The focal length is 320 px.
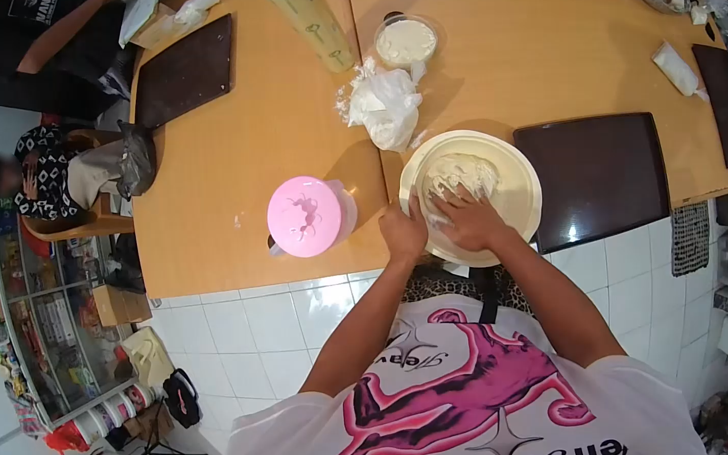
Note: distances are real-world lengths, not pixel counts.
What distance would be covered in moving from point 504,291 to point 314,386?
1.266ft

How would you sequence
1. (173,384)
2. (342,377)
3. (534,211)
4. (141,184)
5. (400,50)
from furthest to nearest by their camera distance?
(173,384)
(141,184)
(400,50)
(534,211)
(342,377)

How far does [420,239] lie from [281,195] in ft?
0.73

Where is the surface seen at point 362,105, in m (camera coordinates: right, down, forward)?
(-0.006, -0.218, 0.533)

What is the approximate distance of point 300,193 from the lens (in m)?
0.46

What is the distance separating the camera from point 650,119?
44.1cm

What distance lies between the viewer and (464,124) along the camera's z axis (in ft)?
1.76

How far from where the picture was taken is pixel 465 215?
489 mm

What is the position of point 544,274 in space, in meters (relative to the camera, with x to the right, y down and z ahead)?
(0.236, 0.062, 0.361)

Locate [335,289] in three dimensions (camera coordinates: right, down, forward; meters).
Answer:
(-0.134, 0.283, 1.428)

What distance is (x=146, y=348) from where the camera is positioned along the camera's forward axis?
1575 millimetres

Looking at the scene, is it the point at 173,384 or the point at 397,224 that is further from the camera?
the point at 173,384

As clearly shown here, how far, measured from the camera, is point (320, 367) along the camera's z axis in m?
0.37

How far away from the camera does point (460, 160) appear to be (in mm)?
533

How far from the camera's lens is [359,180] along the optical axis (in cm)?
59.2

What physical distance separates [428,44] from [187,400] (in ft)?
7.31

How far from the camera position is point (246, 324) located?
1.49m

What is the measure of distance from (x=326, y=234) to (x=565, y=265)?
119.9cm

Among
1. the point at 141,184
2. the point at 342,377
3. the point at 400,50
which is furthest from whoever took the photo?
the point at 141,184

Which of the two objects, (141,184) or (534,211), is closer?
(534,211)

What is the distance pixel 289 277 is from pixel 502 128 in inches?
20.15

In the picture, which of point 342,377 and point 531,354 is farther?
point 342,377

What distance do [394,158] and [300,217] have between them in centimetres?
23.1
